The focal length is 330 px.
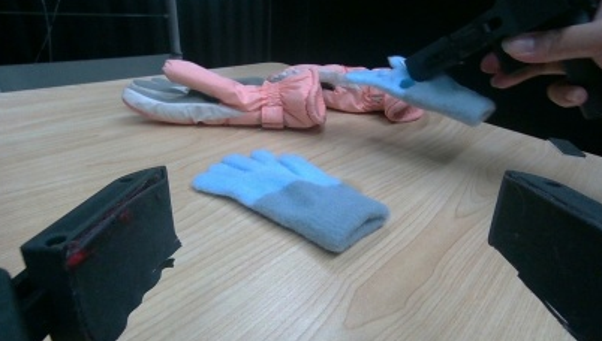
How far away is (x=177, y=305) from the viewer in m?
0.15

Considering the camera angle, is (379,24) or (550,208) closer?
(550,208)

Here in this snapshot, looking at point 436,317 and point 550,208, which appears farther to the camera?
point 436,317

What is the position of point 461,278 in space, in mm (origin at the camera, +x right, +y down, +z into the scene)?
(89, 60, 179)

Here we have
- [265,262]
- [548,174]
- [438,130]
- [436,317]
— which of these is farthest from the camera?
[438,130]

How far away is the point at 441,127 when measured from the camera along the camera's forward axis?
0.39 m

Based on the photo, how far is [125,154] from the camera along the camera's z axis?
0.27 metres

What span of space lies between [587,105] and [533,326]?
0.17 m

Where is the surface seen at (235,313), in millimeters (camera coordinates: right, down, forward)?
(-30, 66, 150)

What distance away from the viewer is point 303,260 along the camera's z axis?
18.2 cm

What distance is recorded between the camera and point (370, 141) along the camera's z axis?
1.108 feet

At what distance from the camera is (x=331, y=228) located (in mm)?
187

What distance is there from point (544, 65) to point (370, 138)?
0.515 feet

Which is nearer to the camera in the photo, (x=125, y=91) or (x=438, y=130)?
(x=125, y=91)

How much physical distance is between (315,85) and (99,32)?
1117 mm

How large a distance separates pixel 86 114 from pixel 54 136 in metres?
0.06

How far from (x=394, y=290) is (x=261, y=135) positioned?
20.9 centimetres

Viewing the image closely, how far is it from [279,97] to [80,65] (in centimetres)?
112.7

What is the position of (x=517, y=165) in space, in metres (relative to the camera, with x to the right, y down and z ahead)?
(0.210, -0.005, 0.313)

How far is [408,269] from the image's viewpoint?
18.2 centimetres

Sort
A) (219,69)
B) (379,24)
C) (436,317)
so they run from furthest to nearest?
(379,24), (219,69), (436,317)

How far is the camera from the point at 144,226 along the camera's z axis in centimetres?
8.0

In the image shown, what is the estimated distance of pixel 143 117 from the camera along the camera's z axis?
0.35 m
